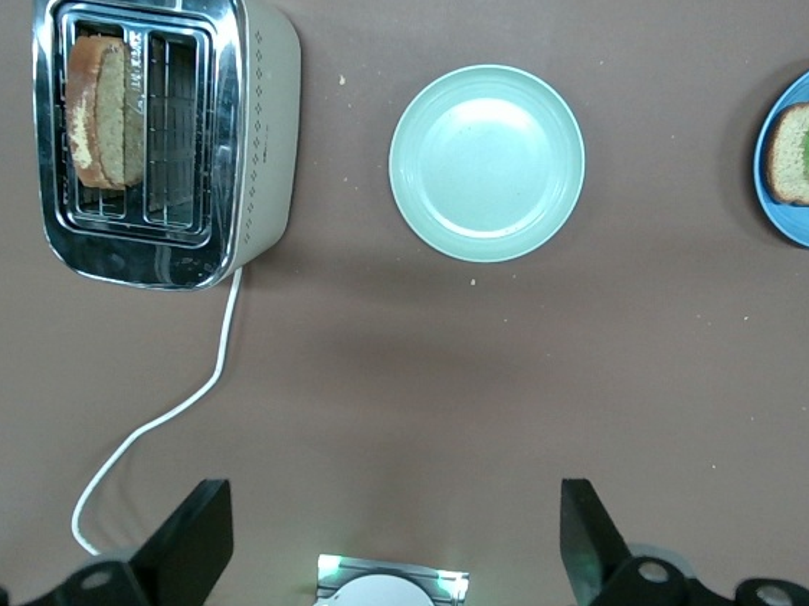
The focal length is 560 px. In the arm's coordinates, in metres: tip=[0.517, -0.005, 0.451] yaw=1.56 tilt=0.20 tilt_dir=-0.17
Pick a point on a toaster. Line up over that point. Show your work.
Toaster: pixel (213, 75)
Spot straight below the gripper: (436, 219)
Offset right in the picture ≈ -0.154 m
Offset up in the picture ≈ 0.139 m
Picture right, in the arm's axes = (cos(yaw), sin(yaw)) = (cos(1.56), sin(1.56)) = (0.011, 1.000)
Picture up, in the arm's axes = (-sin(yaw), cos(yaw)) = (-1.000, 0.011)
Move = offset right · picture right + offset up · picture up = -0.154 · (0.011, 1.000) + 0.139 · (-1.000, 0.011) = (-0.141, -0.152) m
Target = tip + move = (0.517, -0.005) + (-0.141, -0.152) = (0.376, -0.157) m
Length of the move = √((-0.141)² + (-0.152)²) = 0.207 m
Lined up before moving (within 0.02 m)? 0.207 ≥ 0.02, so no
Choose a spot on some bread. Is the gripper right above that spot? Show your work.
Bread: pixel (104, 137)
Spot straight below the gripper: (436, 219)
Offset right in the picture ≈ -0.221 m
Offset up in the picture ≈ 0.099 m
Picture right, in the arm's axes = (cos(yaw), sin(yaw)) = (cos(1.56), sin(1.56)) = (0.011, 1.000)
Picture up, in the arm's axes = (-sin(yaw), cos(yaw)) = (-1.000, 0.011)
Move = offset right · picture right + offset up · picture up = -0.221 · (0.011, 1.000) + 0.099 · (-1.000, 0.011) = (-0.101, -0.220) m
Target = tip + move = (0.517, -0.005) + (-0.101, -0.220) = (0.416, -0.225) m
Length of the move = √((-0.101)² + (-0.220)²) = 0.242 m
Lined up (within 0.02 m)? 0.242 ≥ 0.02, so no
